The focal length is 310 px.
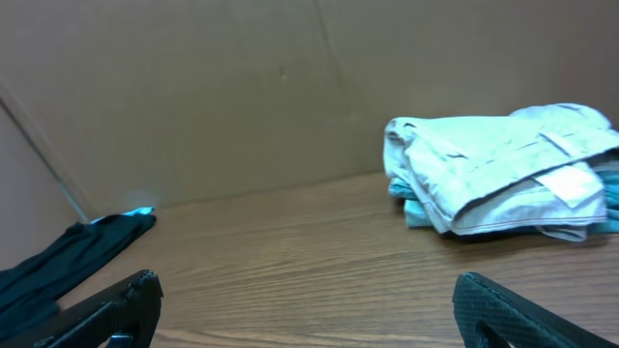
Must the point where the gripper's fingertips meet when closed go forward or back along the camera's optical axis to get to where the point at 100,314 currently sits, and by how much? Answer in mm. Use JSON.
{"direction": "back", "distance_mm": 26}

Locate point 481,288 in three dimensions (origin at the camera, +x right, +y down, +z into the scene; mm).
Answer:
(45, 30, 81)

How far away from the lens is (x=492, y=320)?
0.076 meters

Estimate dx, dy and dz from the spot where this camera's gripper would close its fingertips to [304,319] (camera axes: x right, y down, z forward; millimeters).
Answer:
(-3, 128, 252)

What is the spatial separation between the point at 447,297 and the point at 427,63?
37.3 centimetres

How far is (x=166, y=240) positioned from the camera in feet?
2.121

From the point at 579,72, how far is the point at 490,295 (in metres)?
0.582

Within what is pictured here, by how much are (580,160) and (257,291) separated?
1.322ft

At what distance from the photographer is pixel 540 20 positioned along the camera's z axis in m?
0.458

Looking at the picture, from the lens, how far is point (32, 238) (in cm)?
87.4

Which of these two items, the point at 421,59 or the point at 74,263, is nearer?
the point at 421,59

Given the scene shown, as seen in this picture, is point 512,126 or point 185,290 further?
point 185,290

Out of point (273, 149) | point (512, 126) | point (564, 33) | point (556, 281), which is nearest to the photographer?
point (556, 281)

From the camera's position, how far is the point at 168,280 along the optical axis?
504 millimetres

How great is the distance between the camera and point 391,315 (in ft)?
1.043

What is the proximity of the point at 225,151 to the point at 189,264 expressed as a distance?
26.3 centimetres

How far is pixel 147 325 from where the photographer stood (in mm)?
88

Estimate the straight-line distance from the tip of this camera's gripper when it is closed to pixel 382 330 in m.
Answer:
0.253

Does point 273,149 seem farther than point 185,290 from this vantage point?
Yes

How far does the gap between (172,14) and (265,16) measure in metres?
0.182

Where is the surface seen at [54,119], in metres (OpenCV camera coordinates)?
(-0.630, -0.134, 0.776)

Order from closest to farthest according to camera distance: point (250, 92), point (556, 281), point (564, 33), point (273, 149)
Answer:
point (556, 281) → point (564, 33) → point (250, 92) → point (273, 149)

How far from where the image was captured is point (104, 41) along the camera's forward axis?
0.635 meters

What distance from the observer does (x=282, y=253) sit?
18.71 inches

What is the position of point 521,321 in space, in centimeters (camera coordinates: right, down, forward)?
(4.6, 3.2, 6.6)

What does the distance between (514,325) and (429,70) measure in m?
0.525

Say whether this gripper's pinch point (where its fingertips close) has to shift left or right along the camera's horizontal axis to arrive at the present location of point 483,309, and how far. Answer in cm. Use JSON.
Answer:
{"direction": "right", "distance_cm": 4.6}
